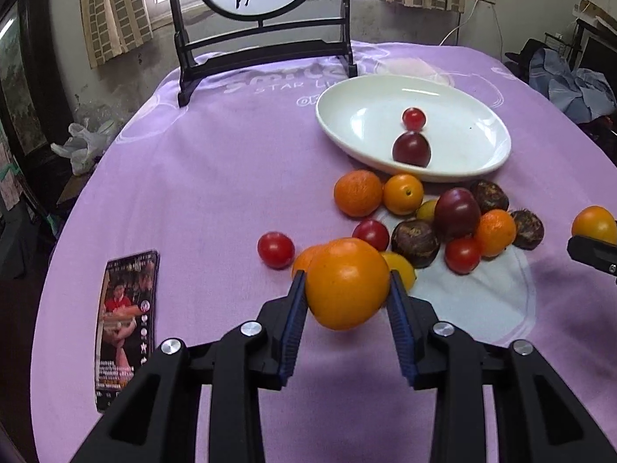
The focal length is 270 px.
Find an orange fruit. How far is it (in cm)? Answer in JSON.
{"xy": [346, 290], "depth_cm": 9.7}
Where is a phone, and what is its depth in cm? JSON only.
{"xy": [127, 327], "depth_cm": 15.5}
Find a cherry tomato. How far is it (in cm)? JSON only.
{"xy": [414, 118], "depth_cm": 32.1}
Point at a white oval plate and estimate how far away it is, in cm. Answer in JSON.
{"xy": [478, 107], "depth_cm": 35.6}
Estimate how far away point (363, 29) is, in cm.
98.9
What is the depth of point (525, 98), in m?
0.443
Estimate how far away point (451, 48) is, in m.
0.606
